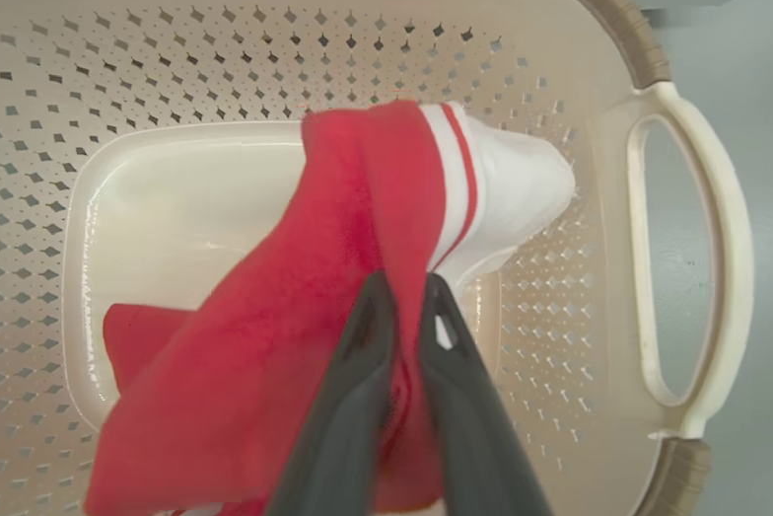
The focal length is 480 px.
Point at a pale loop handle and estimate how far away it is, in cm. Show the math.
Pixel: (664, 108)
Endpoints: (681, 98), (706, 422)
Size in the image = √((706 − 681)² + (422 − 98)²) = 325 px
Actual size ≈ 8.2 cm
Distance from the camera = focal length × actual size / size in the image = 480 × 8.2 / 325 = 12.1 cm
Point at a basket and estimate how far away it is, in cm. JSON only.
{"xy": [29, 26], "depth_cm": 16.6}
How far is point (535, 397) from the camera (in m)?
0.18
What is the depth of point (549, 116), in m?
0.17
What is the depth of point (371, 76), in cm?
20.9
